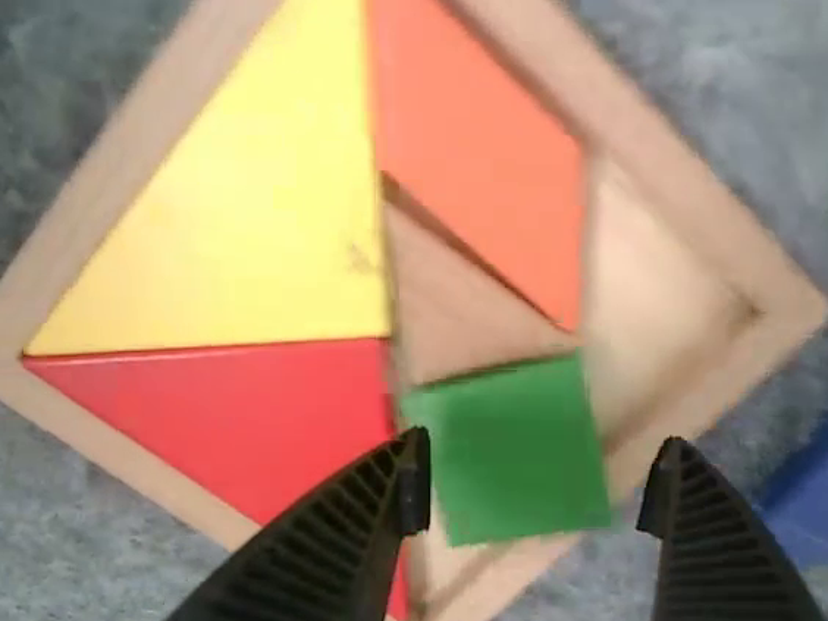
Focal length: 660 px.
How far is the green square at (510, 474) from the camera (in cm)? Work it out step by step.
True span ≈ 4.0 cm
Edge pixels: (487, 369), (525, 537)
Apparent span = √((525 − 487)² + (537 − 369)²) = 172 px
Depth = focal length × true span ÷ apparent span = 660 × 4.0 ÷ 172 = 15.3 cm
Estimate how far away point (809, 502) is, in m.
0.160
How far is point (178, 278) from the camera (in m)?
0.133
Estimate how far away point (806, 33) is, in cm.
13.3
